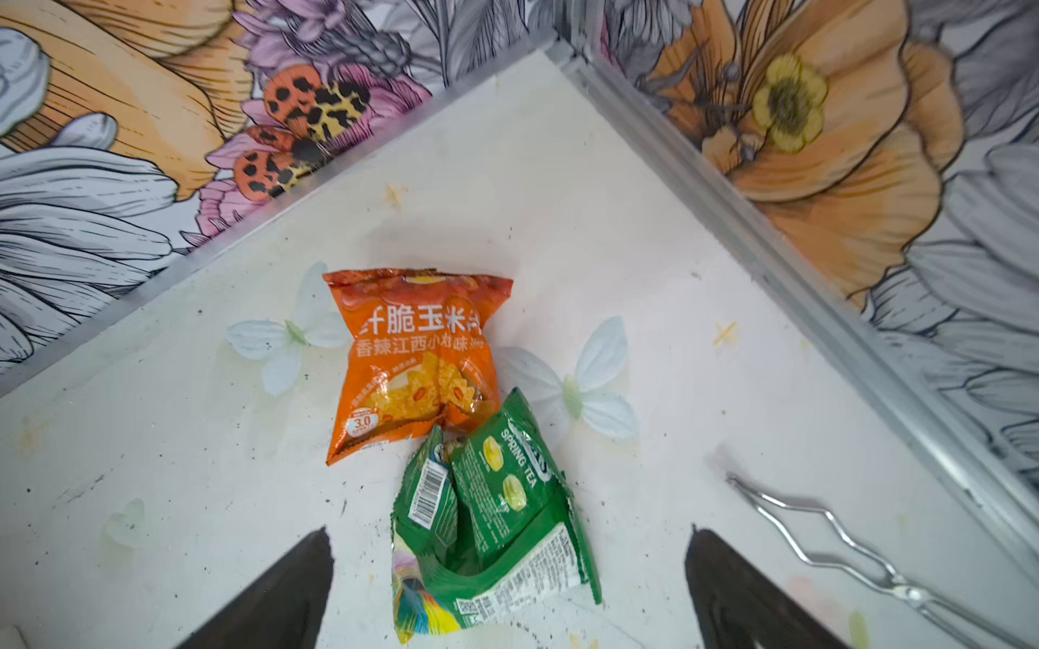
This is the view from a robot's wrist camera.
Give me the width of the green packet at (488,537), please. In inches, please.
4.5 inches.
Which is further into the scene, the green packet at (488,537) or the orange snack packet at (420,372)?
The orange snack packet.
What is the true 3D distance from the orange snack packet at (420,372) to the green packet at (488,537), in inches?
4.0 inches.
